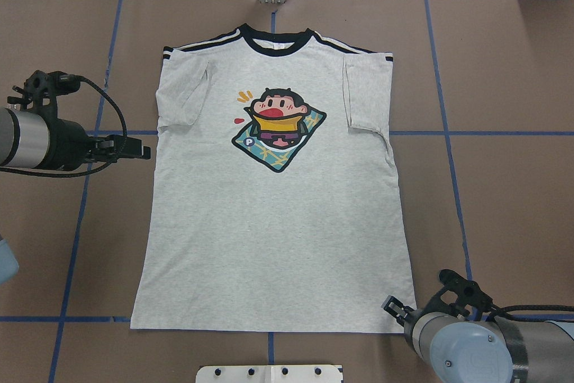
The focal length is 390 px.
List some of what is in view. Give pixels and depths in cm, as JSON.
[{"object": "grey cartoon print t-shirt", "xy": [274, 202], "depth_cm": 83.7}]
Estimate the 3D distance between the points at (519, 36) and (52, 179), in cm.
117.4
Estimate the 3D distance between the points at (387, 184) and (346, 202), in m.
0.10
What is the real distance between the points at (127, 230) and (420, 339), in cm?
59.2
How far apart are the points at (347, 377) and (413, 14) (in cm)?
88.0
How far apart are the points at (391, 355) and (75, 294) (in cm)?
61.5
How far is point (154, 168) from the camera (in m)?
0.86
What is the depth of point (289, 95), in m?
0.93
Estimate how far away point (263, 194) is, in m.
0.85
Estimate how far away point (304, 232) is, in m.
0.82
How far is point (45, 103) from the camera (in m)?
0.54
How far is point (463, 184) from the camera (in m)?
0.86
